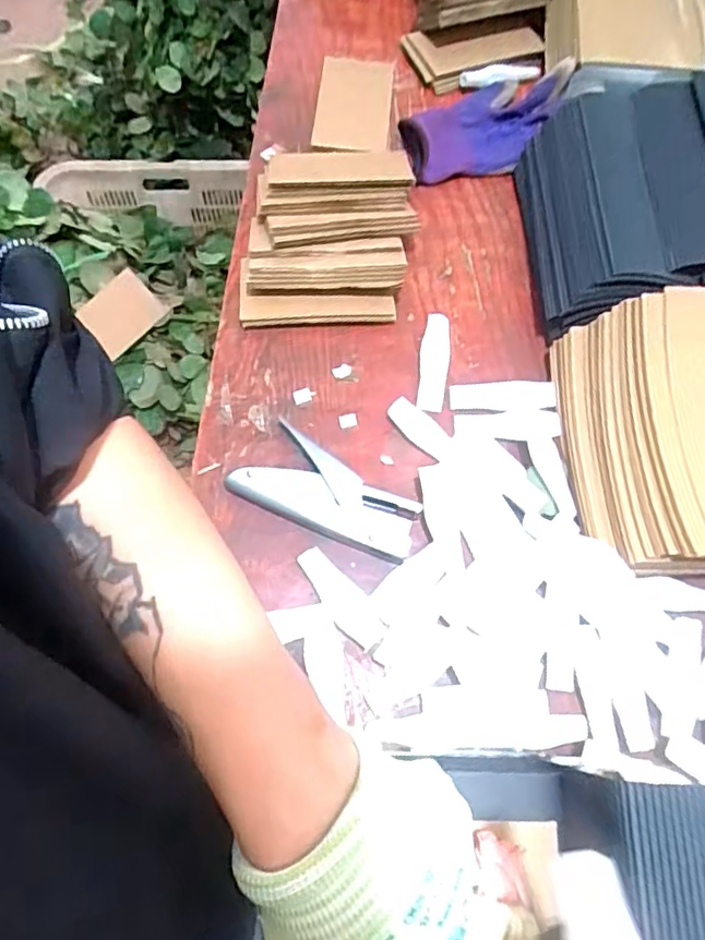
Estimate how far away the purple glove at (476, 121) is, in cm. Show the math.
Endpoints: (398, 130), (575, 67)
Actual size ≈ 19.3 cm
Apparent size = √((575 − 398)² + (130 − 67)²) = 188 px
Focal length ≈ 620 px
Distance from the camera = focal length × actual size / apparent size = 620 × 19.3 / 188 = 63.6 cm
